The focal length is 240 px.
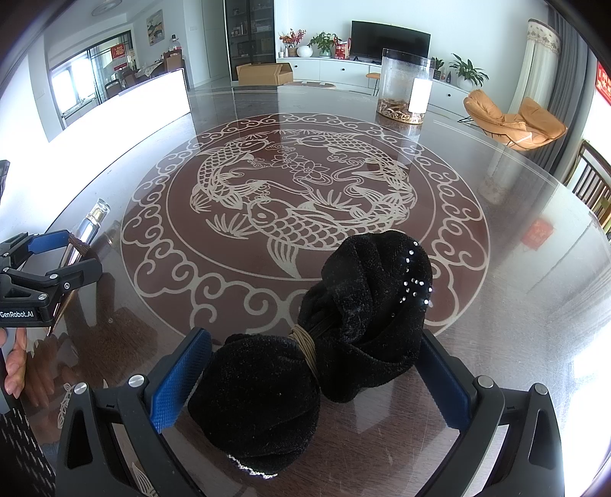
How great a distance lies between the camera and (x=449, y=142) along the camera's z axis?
261 millimetres

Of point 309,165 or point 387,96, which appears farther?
point 387,96

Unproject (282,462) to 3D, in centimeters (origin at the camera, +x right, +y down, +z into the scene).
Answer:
(-1.0, 7.4, 6.5)

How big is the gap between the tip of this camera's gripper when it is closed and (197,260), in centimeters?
8.4

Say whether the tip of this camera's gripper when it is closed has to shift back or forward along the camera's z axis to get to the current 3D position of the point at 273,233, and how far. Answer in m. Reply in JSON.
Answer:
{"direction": "forward", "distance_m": 0.024}

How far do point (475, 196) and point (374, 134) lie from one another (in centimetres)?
14.3

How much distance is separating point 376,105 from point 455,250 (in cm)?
33.6

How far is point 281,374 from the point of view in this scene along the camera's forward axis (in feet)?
0.237

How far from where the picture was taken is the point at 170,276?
133 millimetres

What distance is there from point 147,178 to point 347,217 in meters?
0.227

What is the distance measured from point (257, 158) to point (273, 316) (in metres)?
0.164

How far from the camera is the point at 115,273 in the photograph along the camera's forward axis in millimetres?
135

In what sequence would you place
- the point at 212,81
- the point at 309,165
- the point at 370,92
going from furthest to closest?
the point at 212,81 > the point at 370,92 > the point at 309,165

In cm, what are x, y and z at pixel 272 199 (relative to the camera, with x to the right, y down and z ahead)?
(-2.8, -4.8, 17.3)

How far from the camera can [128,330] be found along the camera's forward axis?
0.110 meters

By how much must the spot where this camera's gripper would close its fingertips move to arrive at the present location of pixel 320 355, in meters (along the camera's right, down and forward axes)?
(0.003, -0.003, -0.047)

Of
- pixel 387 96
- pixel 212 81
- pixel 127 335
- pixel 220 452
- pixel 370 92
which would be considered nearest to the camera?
pixel 220 452

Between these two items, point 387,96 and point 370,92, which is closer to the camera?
point 387,96

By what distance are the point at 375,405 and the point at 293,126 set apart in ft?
0.983

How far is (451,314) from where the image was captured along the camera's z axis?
11.6cm

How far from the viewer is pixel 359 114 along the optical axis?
29.9cm

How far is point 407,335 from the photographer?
8.0cm

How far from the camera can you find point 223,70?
109.37 inches

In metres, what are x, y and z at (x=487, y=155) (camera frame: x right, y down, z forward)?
(0.269, -0.163, 0.252)

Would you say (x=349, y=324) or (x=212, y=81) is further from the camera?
(x=212, y=81)

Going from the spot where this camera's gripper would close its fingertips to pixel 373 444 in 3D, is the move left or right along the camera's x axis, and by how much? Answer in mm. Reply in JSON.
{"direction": "right", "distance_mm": 28}

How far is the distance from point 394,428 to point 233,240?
0.470 ft
